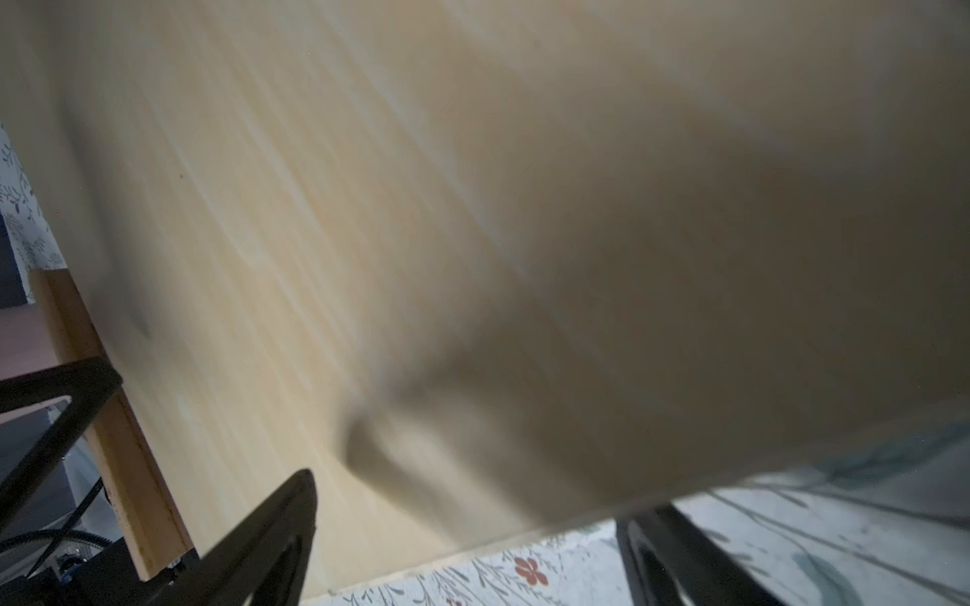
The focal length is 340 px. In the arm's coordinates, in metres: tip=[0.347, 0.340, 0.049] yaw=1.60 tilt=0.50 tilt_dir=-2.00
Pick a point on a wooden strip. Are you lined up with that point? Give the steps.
Wooden strip: at (149, 520)
Going straight down, the gripper lands at: (472, 491)
Offset right in the image ≈ -0.192 m
Offset up in the image ≈ -0.087 m
Image right, in the arm's axes = (cos(yaw), sin(yaw)) = (cos(1.60), sin(1.60)) = (-0.029, 1.000)
Image up, in the arm's axes = (-sin(yaw), cos(yaw)) = (-1.000, -0.029)
Move = offset right * image right + offset up * image up = -0.192 * (-0.029, 1.000) + (-0.087) * (-1.000, -0.029) = (0.093, -0.189) m
New position = tip + move = (0.347, 0.340) + (0.093, -0.189) = (0.440, 0.151) m
Distance to move = sqrt(0.093^2 + (-0.189)^2) = 0.211 m
Lined up (within 0.02 m)? 0.211 >= 0.02, so no
